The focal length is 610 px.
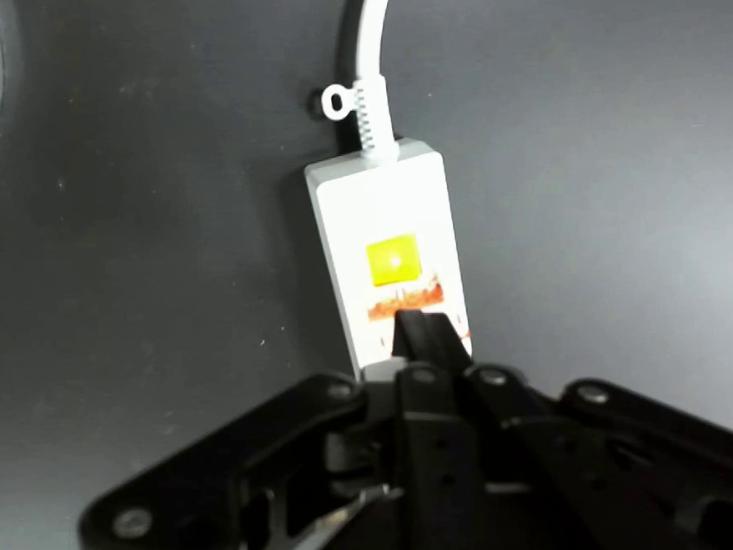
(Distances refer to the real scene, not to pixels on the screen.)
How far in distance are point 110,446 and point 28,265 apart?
3.84 inches

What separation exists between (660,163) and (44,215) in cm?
27.6

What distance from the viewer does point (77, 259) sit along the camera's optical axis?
25.0 centimetres

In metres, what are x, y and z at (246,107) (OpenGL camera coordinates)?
(-0.049, 0.068, -0.245)

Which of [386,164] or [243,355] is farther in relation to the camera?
[243,355]

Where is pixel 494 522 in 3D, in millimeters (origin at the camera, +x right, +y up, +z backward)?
(17, -33, -82)

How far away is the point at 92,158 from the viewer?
23.8 cm

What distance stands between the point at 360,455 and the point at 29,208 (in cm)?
18.9

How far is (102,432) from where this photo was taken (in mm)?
282

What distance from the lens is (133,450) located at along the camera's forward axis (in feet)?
0.948

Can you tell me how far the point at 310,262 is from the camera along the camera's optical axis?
27.6 cm

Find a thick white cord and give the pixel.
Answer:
(370, 30)

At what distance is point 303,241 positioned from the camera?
0.890 ft

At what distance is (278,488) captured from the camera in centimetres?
10.4

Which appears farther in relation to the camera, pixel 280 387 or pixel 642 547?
pixel 280 387

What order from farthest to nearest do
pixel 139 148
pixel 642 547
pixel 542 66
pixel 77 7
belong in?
1. pixel 542 66
2. pixel 139 148
3. pixel 77 7
4. pixel 642 547

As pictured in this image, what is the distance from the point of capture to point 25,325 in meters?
0.255

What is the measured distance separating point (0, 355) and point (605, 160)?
287mm
